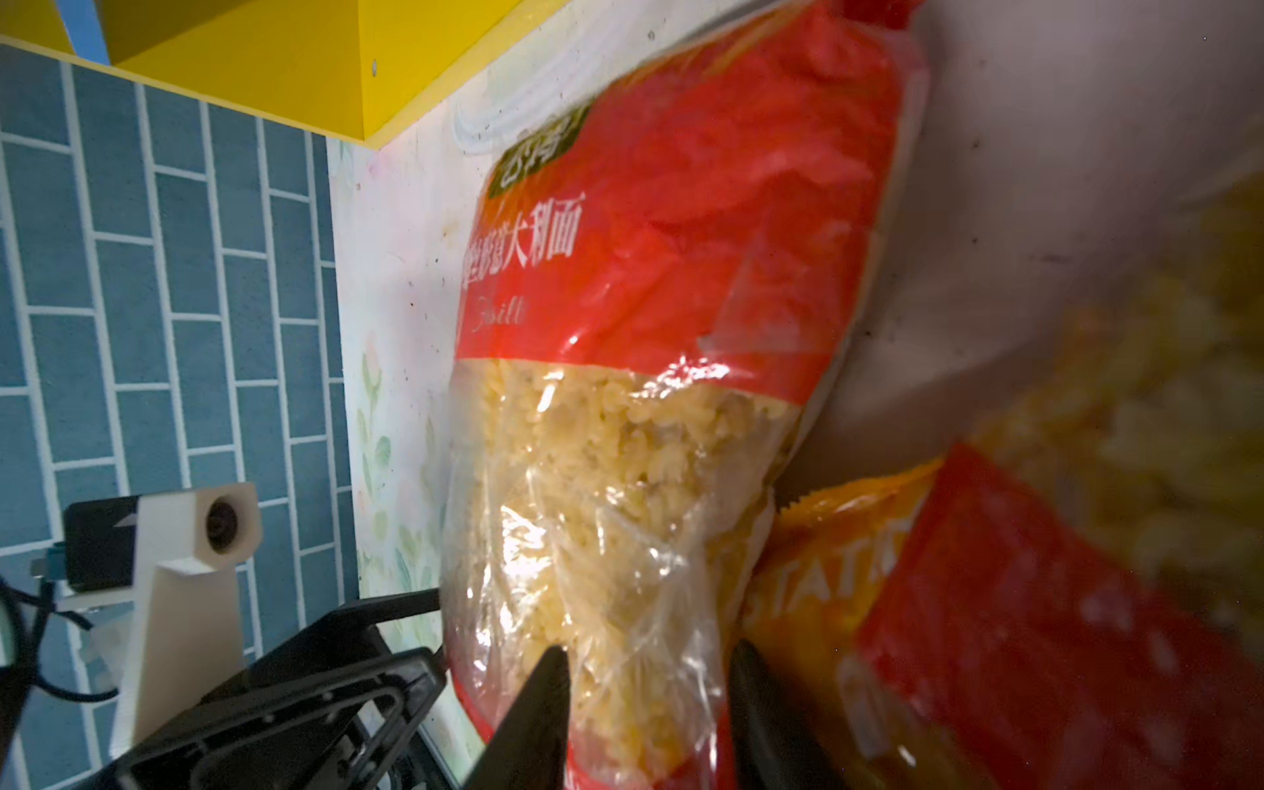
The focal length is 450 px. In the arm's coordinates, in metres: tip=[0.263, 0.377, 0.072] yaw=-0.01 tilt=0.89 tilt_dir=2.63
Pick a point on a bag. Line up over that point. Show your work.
Bag: at (673, 253)
Where the gripper would land: (637, 665)
Offset right in the image ≈ 0.010 m
Offset up in the image ≈ 0.078 m
Image right, in the arm's axes = (cos(yaw), sin(yaw)) = (cos(-0.01), sin(-0.01)) = (1.000, -0.010)
Image up, in the arm's axes = (-sin(yaw), cos(yaw)) = (0.010, 1.000)
Move = offset right × image right + offset up × image up = 0.010 × (1.000, -0.010) + 0.078 × (0.010, 1.000) = (0.011, 0.078) m
New position = tip + move = (0.263, 0.377) + (0.011, 0.078) = (0.274, 0.455) m
Length of the move = √(0.011² + 0.078²) = 0.079 m
Already lined up (within 0.02 m)? 0.079 ≥ 0.02, so no
